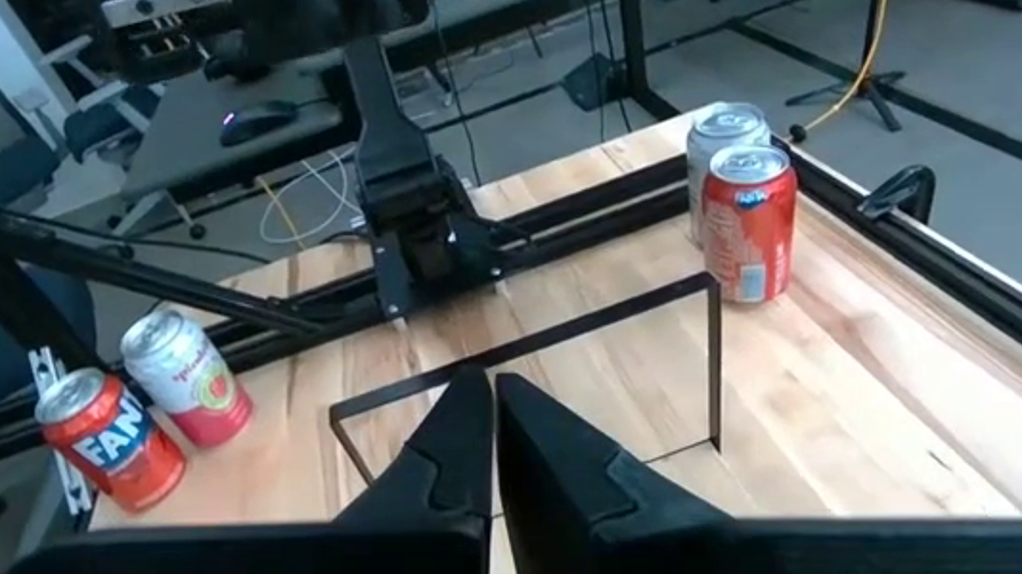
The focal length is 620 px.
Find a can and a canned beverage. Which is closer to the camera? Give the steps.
Can: pixel (751, 180), depth ≈ 45.0 cm
Canned beverage: pixel (173, 360), depth ≈ 50.0 cm
Compare the depths: 45.0 < 50.0
Answer: can
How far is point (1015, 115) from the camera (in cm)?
192.3
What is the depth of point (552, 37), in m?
3.420
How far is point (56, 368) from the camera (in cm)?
57.2
